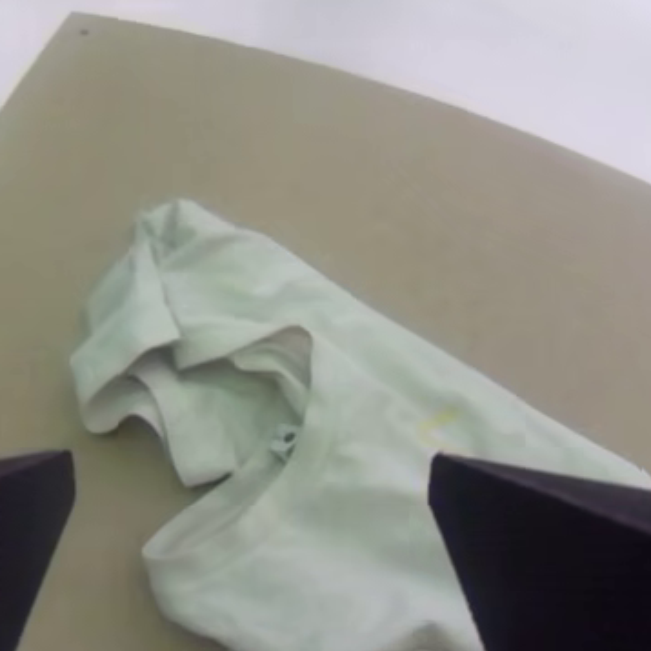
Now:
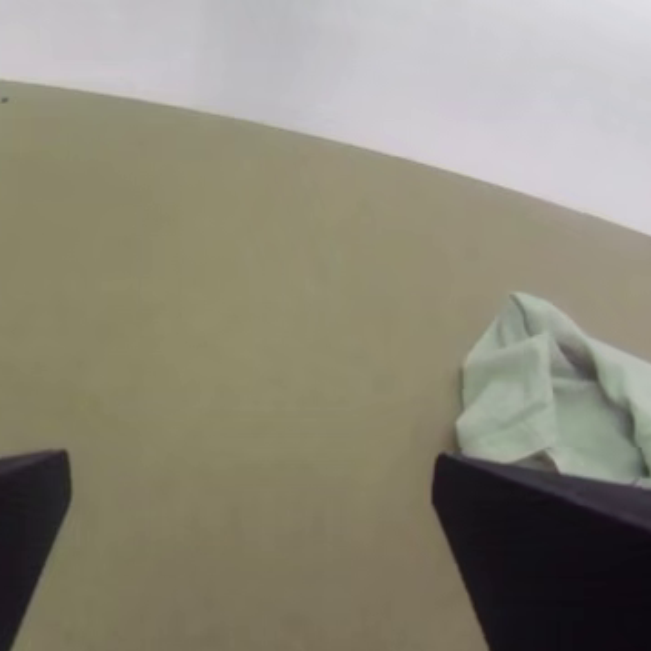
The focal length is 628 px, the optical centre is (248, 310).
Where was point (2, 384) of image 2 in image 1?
[83, 305]
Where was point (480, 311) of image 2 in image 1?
[529, 267]
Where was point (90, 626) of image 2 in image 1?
[156, 534]
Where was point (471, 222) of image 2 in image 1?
[526, 182]
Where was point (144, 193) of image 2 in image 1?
[220, 131]
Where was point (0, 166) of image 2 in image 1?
[81, 98]
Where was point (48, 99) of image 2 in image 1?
[126, 35]
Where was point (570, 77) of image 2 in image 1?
[628, 51]
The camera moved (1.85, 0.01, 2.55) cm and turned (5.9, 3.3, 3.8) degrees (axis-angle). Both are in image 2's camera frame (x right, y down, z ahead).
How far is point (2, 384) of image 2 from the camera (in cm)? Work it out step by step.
Match in image 1: (83, 305)
Lens distortion: too large to triangulate
Depth ≈ 32.0 cm
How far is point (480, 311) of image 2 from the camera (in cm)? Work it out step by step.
Match in image 1: (529, 267)
Lens distortion: too large to triangulate
Depth ≈ 39.7 cm
